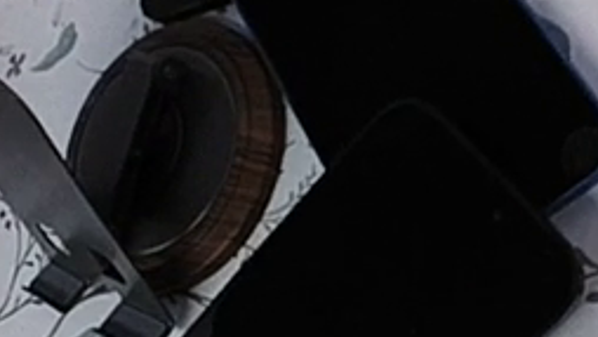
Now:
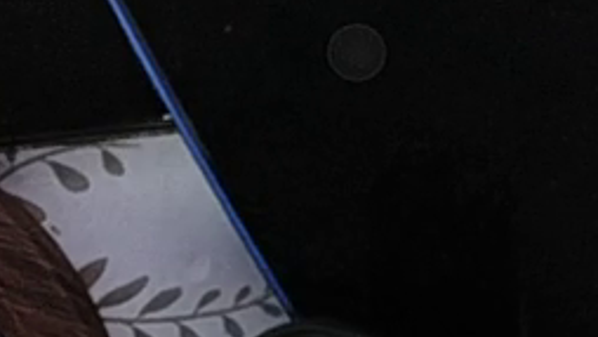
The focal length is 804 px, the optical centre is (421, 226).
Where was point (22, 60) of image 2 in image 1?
out of view
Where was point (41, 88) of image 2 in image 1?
out of view
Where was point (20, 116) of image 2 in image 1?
out of view
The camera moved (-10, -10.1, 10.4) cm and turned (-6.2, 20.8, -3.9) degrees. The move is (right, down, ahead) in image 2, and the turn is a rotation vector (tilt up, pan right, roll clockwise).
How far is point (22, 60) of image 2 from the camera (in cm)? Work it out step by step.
Same point in image 1: out of view, so can't triangulate
Depth by eye ≈ 10.2 cm
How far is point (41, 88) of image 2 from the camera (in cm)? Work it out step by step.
Same point in image 1: out of view, so can't triangulate
Depth by eye ≈ 10.2 cm
